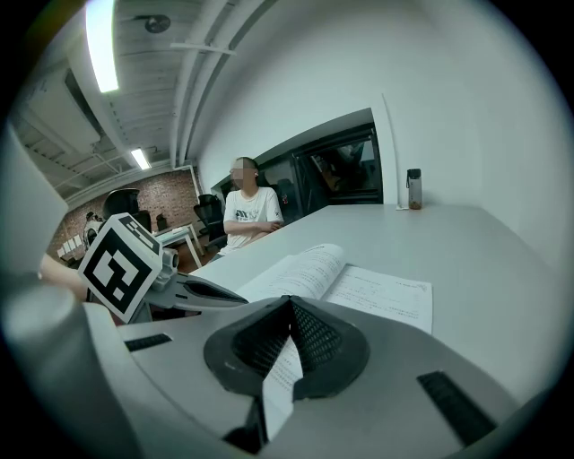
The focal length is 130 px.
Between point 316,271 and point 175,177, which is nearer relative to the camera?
point 316,271

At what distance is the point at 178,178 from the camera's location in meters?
3.311

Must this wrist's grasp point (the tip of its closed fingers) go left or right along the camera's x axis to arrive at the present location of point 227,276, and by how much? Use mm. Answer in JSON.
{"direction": "left", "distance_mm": 169}

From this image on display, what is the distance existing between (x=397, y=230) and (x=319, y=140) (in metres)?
1.135

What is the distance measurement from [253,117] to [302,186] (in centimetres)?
97.5

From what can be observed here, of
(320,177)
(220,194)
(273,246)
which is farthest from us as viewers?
(220,194)

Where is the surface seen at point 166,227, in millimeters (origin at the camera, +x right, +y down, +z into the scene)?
(-3549, -66, 3142)

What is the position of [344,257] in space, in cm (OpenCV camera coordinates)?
(11.8, 5.9, 27.0)

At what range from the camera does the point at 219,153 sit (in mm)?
2086

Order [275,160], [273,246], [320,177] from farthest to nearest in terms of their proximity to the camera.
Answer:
[275,160], [320,177], [273,246]

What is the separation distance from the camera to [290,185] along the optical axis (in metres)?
1.622

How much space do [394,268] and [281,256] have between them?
29.4 centimetres

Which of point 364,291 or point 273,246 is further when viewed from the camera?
point 273,246

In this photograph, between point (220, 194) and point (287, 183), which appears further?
point (220, 194)

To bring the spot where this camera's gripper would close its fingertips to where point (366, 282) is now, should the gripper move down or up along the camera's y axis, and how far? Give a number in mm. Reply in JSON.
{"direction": "down", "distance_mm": 43}

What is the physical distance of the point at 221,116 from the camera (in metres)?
1.646

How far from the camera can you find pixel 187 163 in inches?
129.95

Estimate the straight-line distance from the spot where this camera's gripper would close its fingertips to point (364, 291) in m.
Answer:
0.171

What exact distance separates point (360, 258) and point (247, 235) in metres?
0.863

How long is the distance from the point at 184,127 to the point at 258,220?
2.491m

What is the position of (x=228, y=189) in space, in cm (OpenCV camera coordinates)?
(-140.3, -92.5, 291.8)

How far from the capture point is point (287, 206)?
1800 millimetres

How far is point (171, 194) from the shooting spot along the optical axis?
3.217m

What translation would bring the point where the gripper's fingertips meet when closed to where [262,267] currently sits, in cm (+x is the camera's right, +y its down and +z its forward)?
(-6.7, 5.4, 26.1)

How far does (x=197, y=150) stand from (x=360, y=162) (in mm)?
3968

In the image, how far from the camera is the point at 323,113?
77.2 cm

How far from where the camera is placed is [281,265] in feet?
1.151
